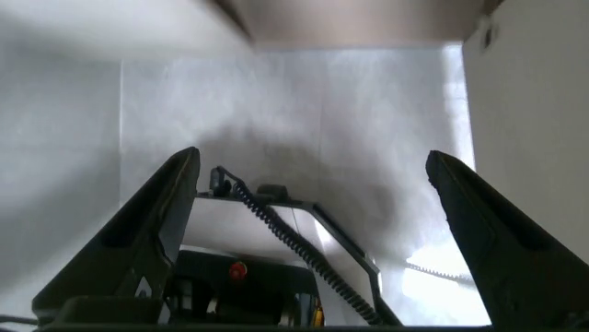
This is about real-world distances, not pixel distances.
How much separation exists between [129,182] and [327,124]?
56.1cm

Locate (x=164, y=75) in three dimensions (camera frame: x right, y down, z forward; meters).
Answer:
(-0.336, -0.234, 0.790)

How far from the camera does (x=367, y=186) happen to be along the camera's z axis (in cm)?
67.4

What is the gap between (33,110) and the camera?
0.616 m

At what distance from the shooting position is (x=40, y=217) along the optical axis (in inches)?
25.43

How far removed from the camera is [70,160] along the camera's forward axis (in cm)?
69.7

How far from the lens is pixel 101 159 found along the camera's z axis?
30.57 inches

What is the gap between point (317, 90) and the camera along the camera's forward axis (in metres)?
0.692

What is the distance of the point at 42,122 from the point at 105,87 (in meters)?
0.178

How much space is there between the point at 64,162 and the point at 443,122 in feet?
2.748

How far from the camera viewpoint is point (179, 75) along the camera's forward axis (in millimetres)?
779

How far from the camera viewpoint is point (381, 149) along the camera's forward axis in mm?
665

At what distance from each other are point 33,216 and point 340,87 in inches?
27.87

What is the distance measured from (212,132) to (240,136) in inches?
3.12

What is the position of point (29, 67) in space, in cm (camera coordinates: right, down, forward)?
(-52.5, -19.3, 60.2)

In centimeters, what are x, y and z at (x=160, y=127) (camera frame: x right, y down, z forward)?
(-35.1, -9.8, 80.2)

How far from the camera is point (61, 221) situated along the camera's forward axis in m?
0.689

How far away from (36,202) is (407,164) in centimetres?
78.9
